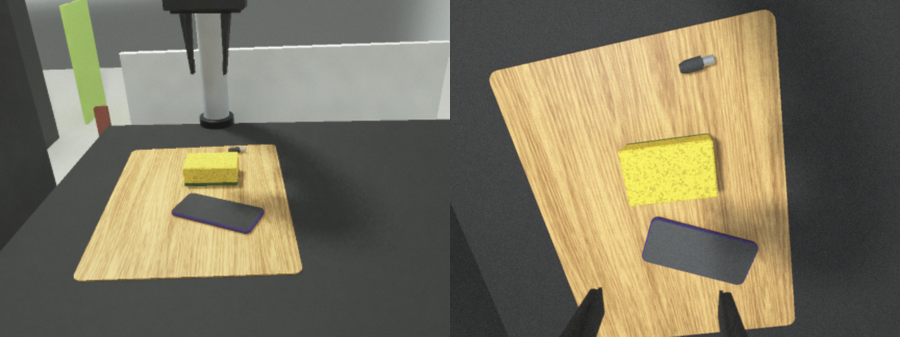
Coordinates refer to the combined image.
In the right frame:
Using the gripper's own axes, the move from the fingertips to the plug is 0.9 in to the right, 4.6 in up and 7.7 in forward.
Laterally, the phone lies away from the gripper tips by 1.3 in to the right.
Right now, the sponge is 6.7 in from the gripper tips.
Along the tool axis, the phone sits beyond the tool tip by 7.9 in.
